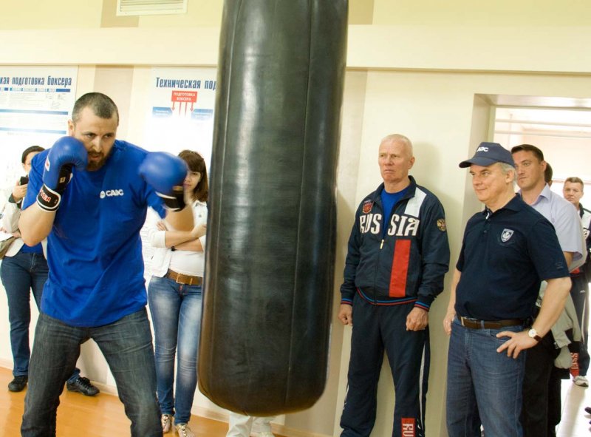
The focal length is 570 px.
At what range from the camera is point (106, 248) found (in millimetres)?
2039

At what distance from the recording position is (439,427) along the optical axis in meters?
3.00

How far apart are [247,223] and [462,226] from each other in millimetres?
1818

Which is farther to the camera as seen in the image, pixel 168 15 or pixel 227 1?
pixel 168 15

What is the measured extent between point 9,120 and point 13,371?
5.70 ft

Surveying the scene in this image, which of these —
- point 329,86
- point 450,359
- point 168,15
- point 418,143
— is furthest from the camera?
point 168,15

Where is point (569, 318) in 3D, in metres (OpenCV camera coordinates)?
(1.26, 0.46, 2.63)

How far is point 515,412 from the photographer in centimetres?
223

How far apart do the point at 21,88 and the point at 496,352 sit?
11.7 feet

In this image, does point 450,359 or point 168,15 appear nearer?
point 450,359

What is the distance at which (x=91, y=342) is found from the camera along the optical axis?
3734 mm

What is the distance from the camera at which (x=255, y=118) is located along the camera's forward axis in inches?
57.4

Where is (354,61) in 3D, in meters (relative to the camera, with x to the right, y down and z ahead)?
(0.32, -0.85, 3.11)

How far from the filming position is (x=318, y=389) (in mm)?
1537

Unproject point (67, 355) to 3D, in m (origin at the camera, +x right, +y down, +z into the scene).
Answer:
(-0.81, 0.48, 2.03)

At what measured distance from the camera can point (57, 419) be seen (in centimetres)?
318

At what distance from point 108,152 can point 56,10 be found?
2511 millimetres

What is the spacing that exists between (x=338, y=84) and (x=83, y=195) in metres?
1.03

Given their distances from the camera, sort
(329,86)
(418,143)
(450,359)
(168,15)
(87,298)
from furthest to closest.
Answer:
(168,15), (418,143), (450,359), (87,298), (329,86)

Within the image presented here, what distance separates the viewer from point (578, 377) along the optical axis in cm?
461

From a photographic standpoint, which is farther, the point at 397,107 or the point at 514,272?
the point at 397,107

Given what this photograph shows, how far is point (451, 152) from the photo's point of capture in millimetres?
2996

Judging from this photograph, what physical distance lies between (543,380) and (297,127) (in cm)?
181
